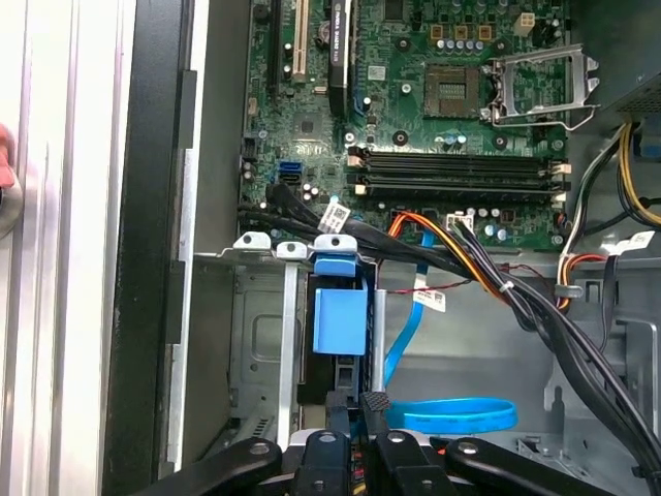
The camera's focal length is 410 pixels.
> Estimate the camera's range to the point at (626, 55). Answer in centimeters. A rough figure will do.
25cm
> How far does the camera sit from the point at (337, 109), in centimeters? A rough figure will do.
28cm
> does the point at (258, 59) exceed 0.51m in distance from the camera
No
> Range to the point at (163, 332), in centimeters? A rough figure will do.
15cm
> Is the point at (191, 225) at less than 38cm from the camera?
Yes
